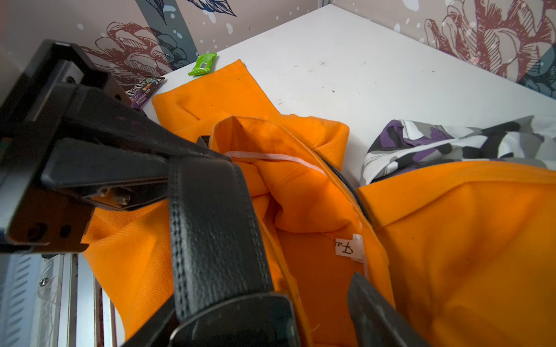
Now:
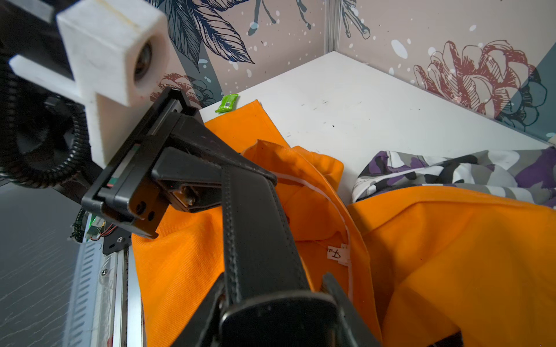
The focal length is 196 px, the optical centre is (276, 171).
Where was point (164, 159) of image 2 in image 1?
moved
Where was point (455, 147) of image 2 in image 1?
[478, 115]
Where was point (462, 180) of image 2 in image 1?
[511, 154]
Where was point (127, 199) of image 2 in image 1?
moved
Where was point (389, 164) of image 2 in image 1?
[405, 135]
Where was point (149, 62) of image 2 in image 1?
moved
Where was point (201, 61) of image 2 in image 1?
[167, 8]
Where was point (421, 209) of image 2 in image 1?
[469, 192]
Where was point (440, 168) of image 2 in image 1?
[483, 138]
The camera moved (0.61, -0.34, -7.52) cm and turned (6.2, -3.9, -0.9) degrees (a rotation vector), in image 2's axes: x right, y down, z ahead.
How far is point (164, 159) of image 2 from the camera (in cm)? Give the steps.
Match in image 1: it moved, so can't triangulate
Depth ≈ 12.4 cm
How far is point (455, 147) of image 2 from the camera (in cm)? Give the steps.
Match in image 1: (478, 115)
Lens distortion: small
Without the rotation = (478, 115) rotated by (-6.2, 3.9, 0.9) degrees = (503, 137)
Parallax in x = 503 − 455 = 48 px
Pixels from centre = 503 − 276 = 227 px
Depth = (focal length × move right − pixels from centre × move ahead) / parallax = (196 × 0.61 − 227 × (-7.52)) / 48 = (119.56 − (-1707.04)) / 48 = 1826.6 / 48 = 38.1 cm
